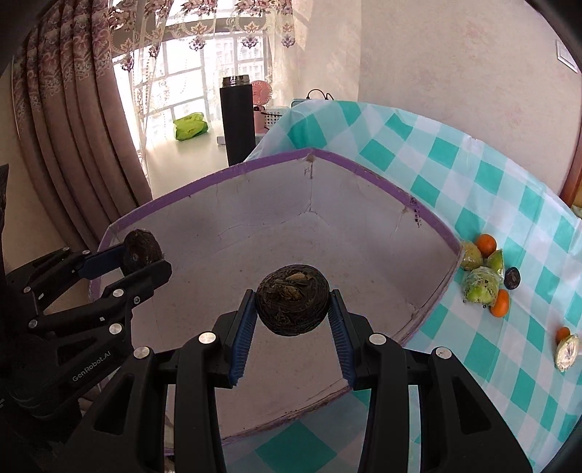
Of the purple box located at column 255, row 167 and the green checked tablecloth located at column 455, row 171, the camera is farther from the green checked tablecloth.
The range from the camera to the surface at column 403, row 239 is 9.2 in.
The camera sees the surface at column 279, row 303 at a depth of 4.2 in.
Weighing the surface at column 334, row 296 against the surface at column 317, row 419 for camera distance, the nearer is the surface at column 334, row 296.
The distance from the surface at column 334, row 296 to the purple box located at column 255, row 167 is 8.8 in.
Seen from the camera, the surface at column 234, row 263 lies at a depth of 12.2 in.
Comparing the surface at column 474, row 337 with the surface at column 163, row 123, the object at greater depth is the surface at column 163, row 123.
The straight-line distance between the surface at column 403, row 239 and the green checked tablecloth located at column 455, row 171 is 10.4 in.
